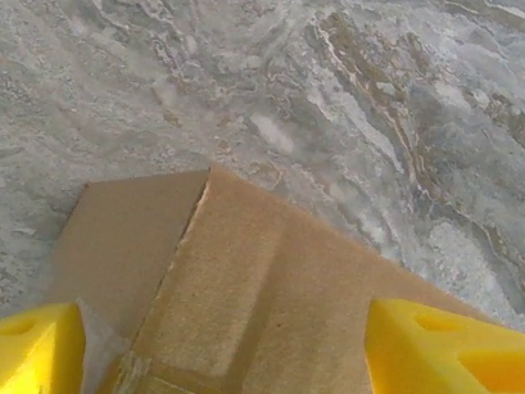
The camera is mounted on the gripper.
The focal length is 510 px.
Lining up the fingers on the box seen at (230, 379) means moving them 0.2 cm right and 2.1 cm down.
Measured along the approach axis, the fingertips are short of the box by 0.6 cm.
